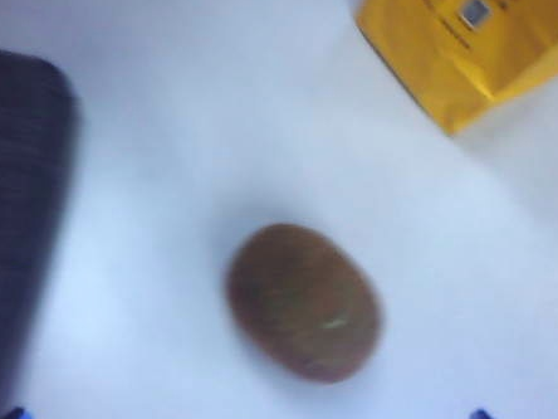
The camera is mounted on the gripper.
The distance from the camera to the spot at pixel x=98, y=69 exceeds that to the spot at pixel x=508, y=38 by 4.5 centimeters.
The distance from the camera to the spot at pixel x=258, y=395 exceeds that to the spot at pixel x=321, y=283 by 3.8 centimeters.
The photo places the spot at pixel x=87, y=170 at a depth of 27.5 centimeters.
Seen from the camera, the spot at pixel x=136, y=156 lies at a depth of 28.2 centimeters.
